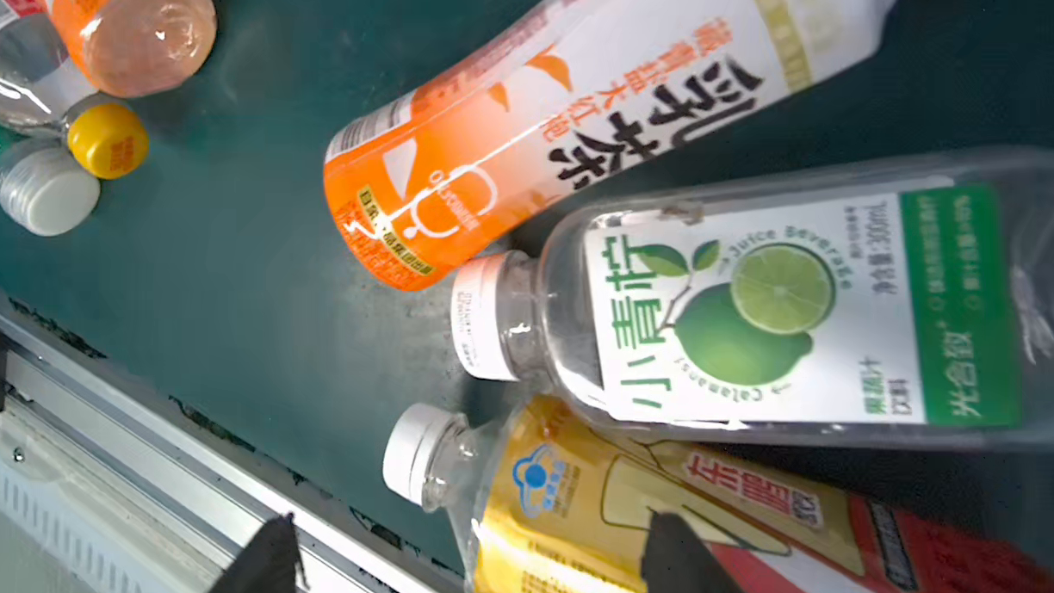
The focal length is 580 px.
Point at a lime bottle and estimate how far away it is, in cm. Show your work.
Position in the image: (873, 305)
Edges: (774, 177), (790, 442)
Size in pixels = sqrt((790 - 774)^2 + (442 - 177)^2) = 265 px
Real size ≈ 6.5 cm
Depth = focal length * real size / size in pixels = 580 * 6.5 / 265 = 14.2 cm
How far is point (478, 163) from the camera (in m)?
0.166
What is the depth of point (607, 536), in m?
0.152
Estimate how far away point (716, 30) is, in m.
0.135
